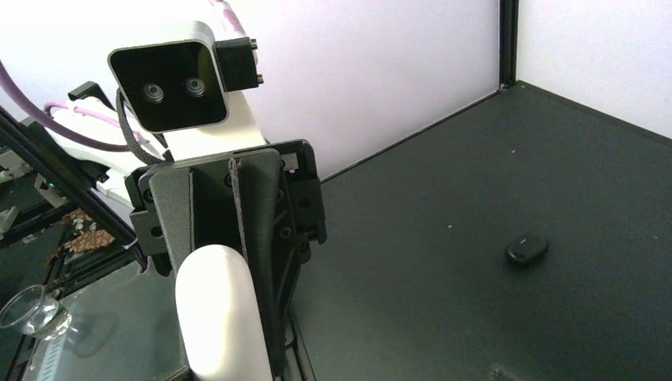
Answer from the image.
<question>Which object has the greater depth, the surface at x=198, y=275 or the surface at x=131, y=98?</question>
<answer>the surface at x=131, y=98</answer>
<question>For this image, determine the depth of the surface at x=317, y=327. I need it in millimeters.</question>
<answer>about 542 mm</answer>
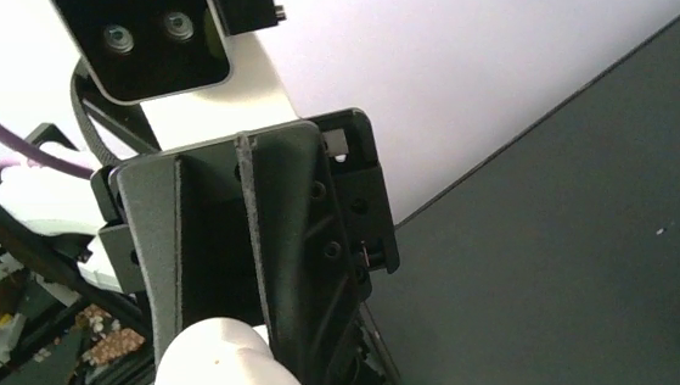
<question>Which object has the greater depth, the surface at x=319, y=4 or the surface at x=664, y=297?</question>
<answer>the surface at x=319, y=4</answer>
<question>For this image, determine the depth of the surface at x=436, y=251. I need it in millimeters.</question>
<answer>about 681 mm</answer>
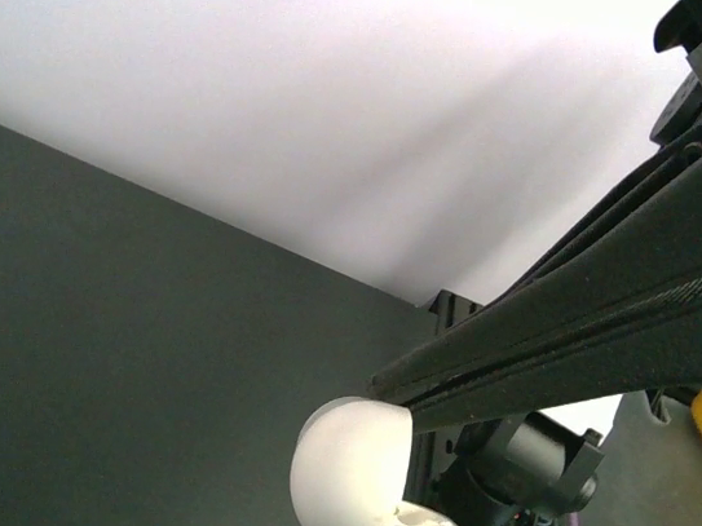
<question>Which object has the greater depth, the surface at x=141, y=200 or the surface at x=692, y=177?</question>
<answer>the surface at x=141, y=200</answer>
<question>For this image, determine the depth of the surface at x=599, y=159. I need it in millimeters.</question>
<answer>about 614 mm</answer>
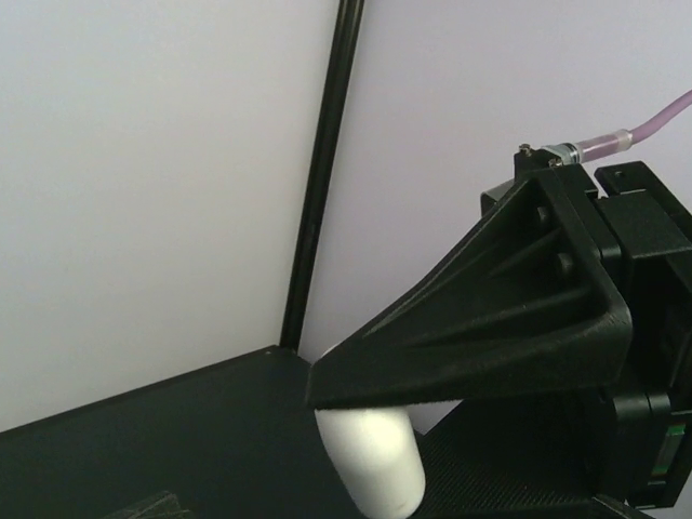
<question>Which object has the greater depth, the surface at x=88, y=417 or the surface at x=238, y=241?</question>
<answer>the surface at x=238, y=241</answer>
<question>For this image, determine the depth of the surface at x=251, y=355. I need it in millimeters.</question>
<answer>about 856 mm</answer>
